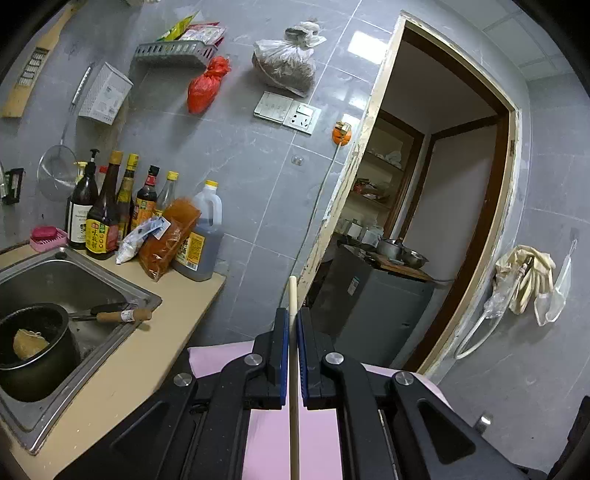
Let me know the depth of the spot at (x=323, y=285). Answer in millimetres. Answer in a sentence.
The spot at (x=323, y=285) sits 1574mm from the camera.

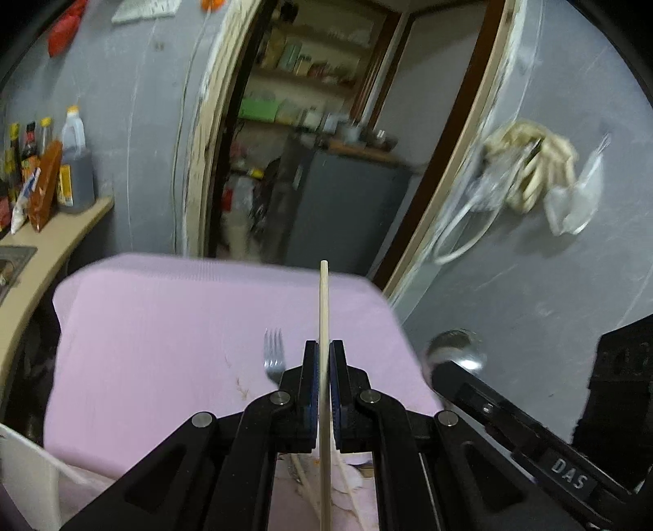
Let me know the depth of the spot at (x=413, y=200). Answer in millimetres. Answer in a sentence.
The spot at (x=413, y=200) sits 823mm from the camera.

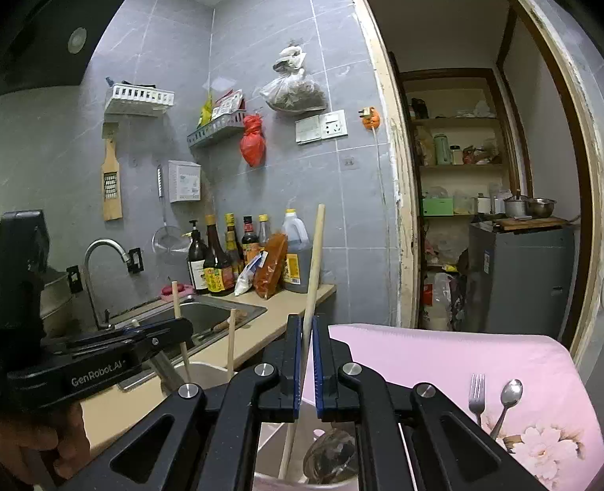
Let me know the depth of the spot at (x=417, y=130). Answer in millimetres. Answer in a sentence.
The spot at (x=417, y=130) sits 1612mm from the camera.

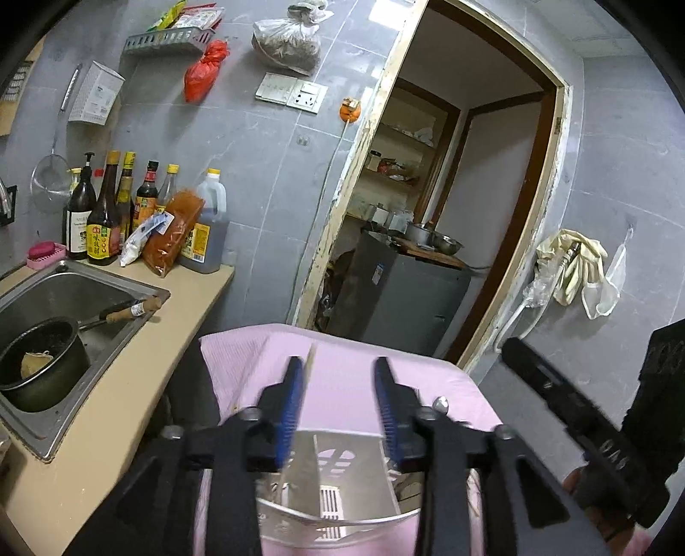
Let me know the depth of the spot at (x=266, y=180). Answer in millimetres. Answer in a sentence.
The spot at (x=266, y=180) sits 614mm from the camera.

